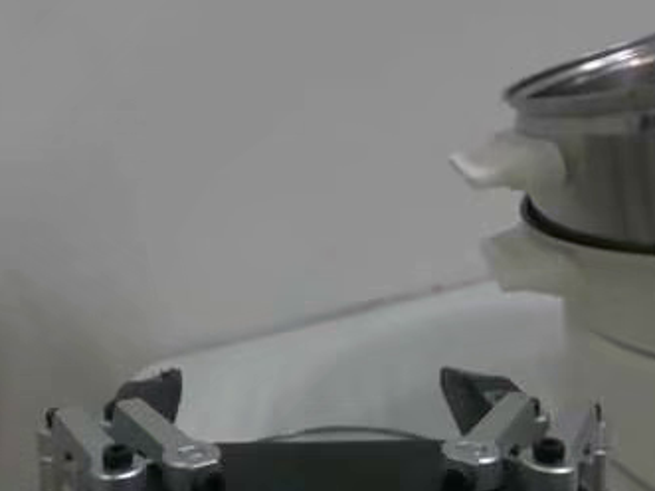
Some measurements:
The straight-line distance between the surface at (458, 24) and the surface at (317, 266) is 28.7 cm.
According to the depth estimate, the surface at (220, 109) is 67.3 cm from the camera.
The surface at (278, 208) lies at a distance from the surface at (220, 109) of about 12.1 cm.
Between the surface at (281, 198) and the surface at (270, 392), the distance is 21.4 cm.
